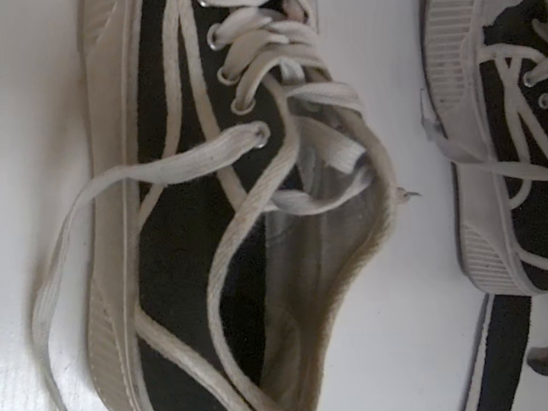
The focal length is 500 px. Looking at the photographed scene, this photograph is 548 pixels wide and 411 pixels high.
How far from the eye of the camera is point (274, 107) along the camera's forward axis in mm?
171

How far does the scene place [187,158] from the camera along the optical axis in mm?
157

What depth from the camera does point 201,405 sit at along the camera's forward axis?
17.6 centimetres

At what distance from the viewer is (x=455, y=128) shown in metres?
0.375

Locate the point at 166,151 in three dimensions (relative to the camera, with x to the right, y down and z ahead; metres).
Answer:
(-0.036, -0.017, 0.166)

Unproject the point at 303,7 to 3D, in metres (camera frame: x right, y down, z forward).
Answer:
(0.009, -0.069, 0.199)

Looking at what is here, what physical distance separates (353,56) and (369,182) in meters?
0.144

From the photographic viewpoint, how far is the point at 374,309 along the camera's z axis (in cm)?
36.5

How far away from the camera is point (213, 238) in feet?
0.531

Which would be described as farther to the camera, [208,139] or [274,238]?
[274,238]

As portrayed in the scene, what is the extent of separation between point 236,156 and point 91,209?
7.7 cm

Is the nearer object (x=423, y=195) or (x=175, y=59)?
(x=175, y=59)

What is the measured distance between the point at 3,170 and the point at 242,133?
0.091 meters

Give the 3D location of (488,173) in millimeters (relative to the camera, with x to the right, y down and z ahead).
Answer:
(131, -19, 381)

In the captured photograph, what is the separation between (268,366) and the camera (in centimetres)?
22.0

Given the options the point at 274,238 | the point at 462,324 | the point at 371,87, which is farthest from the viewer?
the point at 462,324

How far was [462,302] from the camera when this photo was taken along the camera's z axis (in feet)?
1.479

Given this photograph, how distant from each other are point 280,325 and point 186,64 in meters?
0.112

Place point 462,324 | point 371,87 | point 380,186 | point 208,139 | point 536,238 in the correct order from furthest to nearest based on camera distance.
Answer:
point 462,324
point 536,238
point 371,87
point 380,186
point 208,139

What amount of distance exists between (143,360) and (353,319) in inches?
7.84

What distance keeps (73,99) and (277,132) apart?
0.085m

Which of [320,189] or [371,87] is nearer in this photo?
[320,189]

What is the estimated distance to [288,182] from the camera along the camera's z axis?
185 mm
